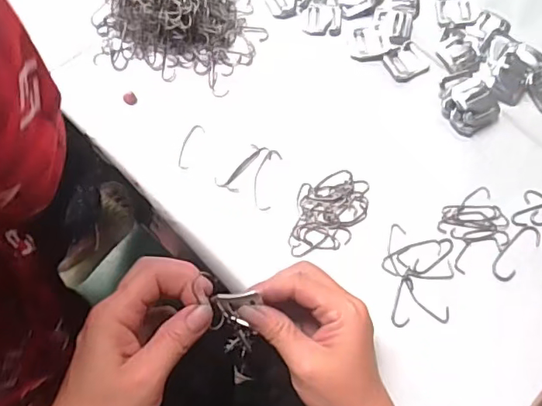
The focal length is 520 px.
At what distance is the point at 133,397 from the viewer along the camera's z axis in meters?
0.275

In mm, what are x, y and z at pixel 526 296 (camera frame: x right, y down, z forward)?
(195, 72, 396)

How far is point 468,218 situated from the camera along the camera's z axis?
0.413 meters

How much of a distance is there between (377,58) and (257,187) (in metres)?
0.158

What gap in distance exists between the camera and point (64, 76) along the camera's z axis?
45.4 centimetres

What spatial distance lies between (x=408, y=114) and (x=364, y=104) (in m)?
0.037

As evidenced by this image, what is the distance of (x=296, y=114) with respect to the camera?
0.444 m

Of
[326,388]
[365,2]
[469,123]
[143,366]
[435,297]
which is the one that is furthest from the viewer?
[365,2]

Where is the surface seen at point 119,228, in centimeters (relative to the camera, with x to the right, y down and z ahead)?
(-30.8, 5.3, 106.5)

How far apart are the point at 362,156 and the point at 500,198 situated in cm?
11.5

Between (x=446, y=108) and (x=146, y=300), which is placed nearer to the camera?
(x=146, y=300)

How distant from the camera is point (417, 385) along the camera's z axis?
1.222ft

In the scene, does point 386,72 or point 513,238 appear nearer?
point 513,238

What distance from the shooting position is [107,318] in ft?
0.947

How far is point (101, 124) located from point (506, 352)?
0.367 m

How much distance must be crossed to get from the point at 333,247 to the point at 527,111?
0.207 metres

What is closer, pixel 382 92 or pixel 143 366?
pixel 143 366

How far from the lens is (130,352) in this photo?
0.289 m

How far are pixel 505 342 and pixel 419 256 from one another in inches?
3.45

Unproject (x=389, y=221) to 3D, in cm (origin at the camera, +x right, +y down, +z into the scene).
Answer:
(9.4, 1.5, 41.2)

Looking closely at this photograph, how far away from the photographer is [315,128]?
0.439 metres

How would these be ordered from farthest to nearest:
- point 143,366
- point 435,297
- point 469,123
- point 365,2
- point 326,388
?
point 365,2, point 469,123, point 435,297, point 326,388, point 143,366

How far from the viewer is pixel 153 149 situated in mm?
434
